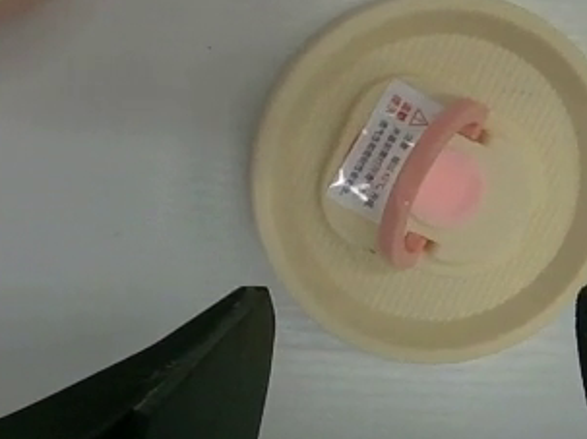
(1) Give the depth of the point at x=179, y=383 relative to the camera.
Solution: About 0.101 meters.
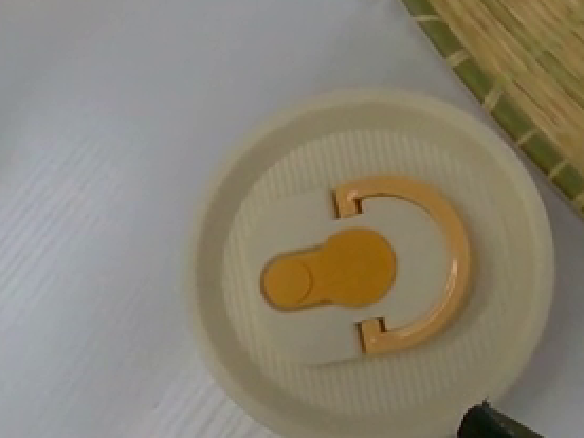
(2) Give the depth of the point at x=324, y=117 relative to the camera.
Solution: About 0.273 meters.
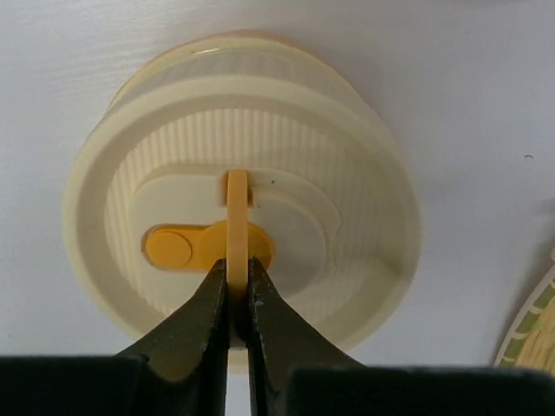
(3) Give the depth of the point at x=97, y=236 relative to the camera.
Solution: About 0.154 meters.
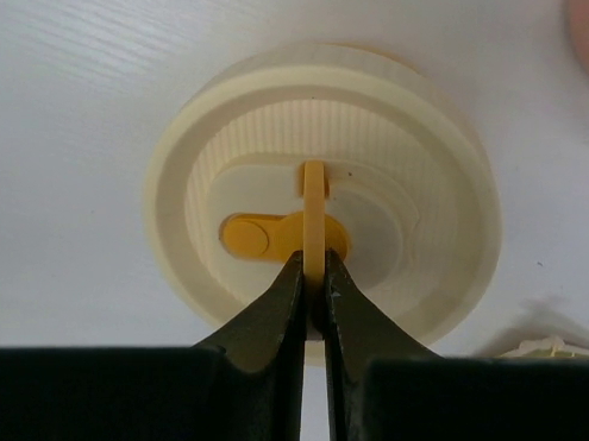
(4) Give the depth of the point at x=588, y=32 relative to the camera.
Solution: About 0.168 meters.
